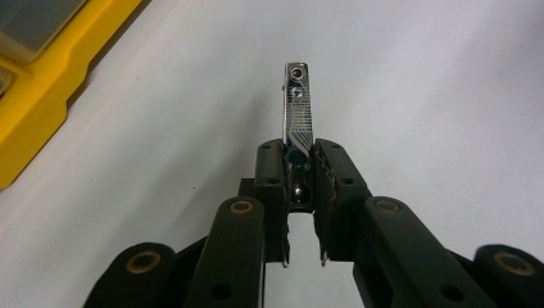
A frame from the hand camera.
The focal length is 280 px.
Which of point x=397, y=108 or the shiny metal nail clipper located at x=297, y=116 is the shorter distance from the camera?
the shiny metal nail clipper located at x=297, y=116
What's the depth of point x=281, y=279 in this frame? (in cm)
14.5 cm
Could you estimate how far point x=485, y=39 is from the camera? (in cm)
16.2 cm
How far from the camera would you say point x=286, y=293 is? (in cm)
14.4 cm
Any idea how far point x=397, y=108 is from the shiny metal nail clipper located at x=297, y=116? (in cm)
9.2 cm
